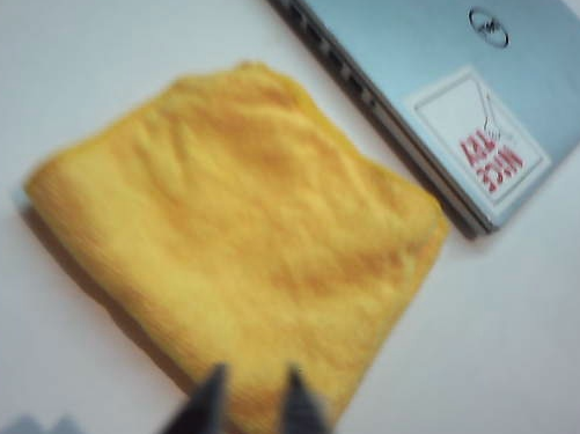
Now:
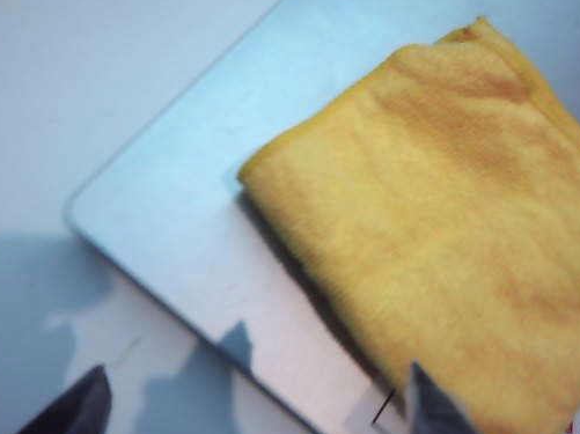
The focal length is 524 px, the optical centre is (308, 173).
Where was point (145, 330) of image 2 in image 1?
[287, 36]
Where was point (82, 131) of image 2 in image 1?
out of view
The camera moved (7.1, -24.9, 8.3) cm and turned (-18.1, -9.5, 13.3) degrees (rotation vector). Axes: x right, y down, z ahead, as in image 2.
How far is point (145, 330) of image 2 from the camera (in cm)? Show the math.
Match in image 1: (287, 36)
Lens distortion: small
Without the rotation = (287, 36) rotated by (18.1, 9.5, -13.3) degrees = (320, -164)
Parallax in y = -164 − 330 = -494 px
Pixels from centre = -164 − 173 = -337 px
Depth = (focal length × move down − pixels from centre × move ahead) / parallax = (524 × (-24.9) − (-337) × 8.3) / (-494) = (-13047.6 − (-2797.1)) / (-494) = -10250.5 / (-494) = 20.8 cm
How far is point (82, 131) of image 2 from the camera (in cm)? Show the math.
Match in image 1: out of view, so can't triangulate
Depth ≈ 22.4 cm
